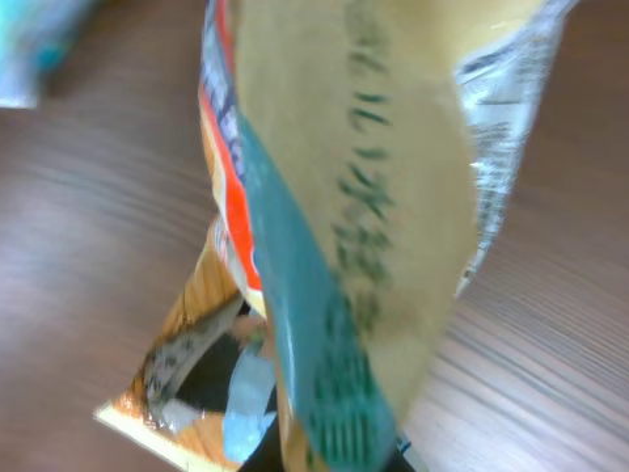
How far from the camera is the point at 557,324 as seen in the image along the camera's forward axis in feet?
0.585

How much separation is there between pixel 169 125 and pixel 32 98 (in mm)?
62

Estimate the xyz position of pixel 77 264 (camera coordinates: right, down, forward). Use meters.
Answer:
(-0.115, 0.014, 0.209)

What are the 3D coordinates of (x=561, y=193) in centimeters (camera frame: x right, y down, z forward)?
(9.7, -1.7, 16.4)

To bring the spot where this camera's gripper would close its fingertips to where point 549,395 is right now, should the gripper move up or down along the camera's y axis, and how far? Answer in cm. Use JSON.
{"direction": "down", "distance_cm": 3.7}

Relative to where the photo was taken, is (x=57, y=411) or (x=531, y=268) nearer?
(x=531, y=268)

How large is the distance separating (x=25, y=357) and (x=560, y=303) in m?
0.267

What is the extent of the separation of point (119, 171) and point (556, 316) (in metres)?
0.201

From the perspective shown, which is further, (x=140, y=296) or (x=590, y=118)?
(x=140, y=296)

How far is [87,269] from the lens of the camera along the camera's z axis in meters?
0.209

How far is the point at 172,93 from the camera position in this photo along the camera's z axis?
17.8 cm

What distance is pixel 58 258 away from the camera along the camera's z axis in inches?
8.25

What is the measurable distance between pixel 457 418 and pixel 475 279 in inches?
2.79

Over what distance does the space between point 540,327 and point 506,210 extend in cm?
5.4

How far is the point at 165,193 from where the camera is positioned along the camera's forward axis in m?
0.191

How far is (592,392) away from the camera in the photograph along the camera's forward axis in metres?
0.184

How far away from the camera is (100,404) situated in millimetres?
232

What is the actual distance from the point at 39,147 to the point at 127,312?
0.086m

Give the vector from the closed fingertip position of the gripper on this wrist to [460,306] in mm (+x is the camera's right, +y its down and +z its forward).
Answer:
(61, -4, 88)

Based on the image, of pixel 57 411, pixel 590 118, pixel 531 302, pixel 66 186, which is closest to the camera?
pixel 590 118

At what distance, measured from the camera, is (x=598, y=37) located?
0.483ft

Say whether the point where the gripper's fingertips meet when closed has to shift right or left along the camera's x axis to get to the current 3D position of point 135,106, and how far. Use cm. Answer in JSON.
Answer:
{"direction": "left", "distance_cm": 7.9}

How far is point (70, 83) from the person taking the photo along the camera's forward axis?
18.4 centimetres

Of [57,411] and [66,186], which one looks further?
[57,411]

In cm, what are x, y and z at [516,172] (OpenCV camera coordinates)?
(8.0, -2.5, 16.5)

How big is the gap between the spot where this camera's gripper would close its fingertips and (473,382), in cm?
12.4

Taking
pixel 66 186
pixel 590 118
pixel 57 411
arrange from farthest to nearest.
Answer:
pixel 57 411
pixel 66 186
pixel 590 118
